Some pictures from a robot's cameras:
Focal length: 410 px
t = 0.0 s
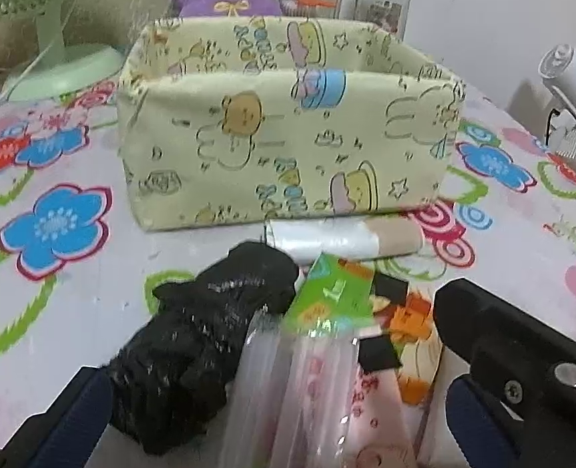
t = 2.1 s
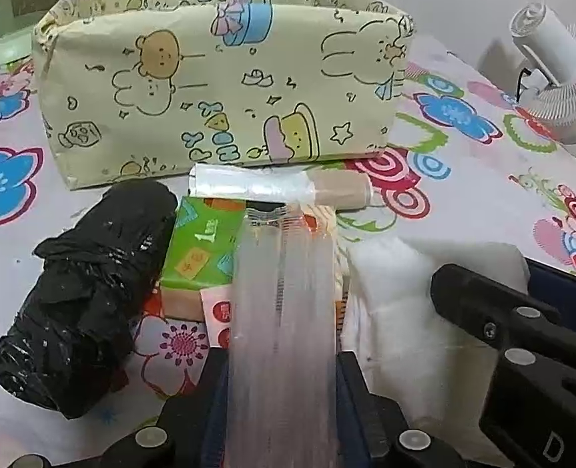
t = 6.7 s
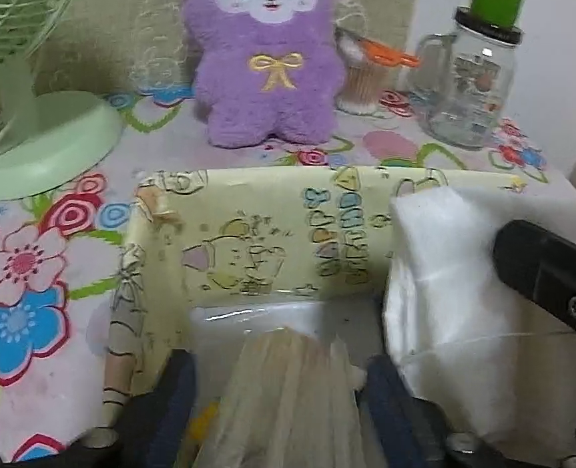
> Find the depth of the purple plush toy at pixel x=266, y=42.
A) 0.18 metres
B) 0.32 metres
B)
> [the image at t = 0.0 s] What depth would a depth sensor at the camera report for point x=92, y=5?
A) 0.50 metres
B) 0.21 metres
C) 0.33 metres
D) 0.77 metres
A)
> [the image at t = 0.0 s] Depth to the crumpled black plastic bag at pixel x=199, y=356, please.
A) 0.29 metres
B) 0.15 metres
B)
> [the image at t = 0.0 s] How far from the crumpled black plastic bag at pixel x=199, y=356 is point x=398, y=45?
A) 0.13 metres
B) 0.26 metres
B)
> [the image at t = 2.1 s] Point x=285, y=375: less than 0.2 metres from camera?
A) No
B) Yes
B)
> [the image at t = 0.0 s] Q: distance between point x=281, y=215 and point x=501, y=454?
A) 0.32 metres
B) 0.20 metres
B)
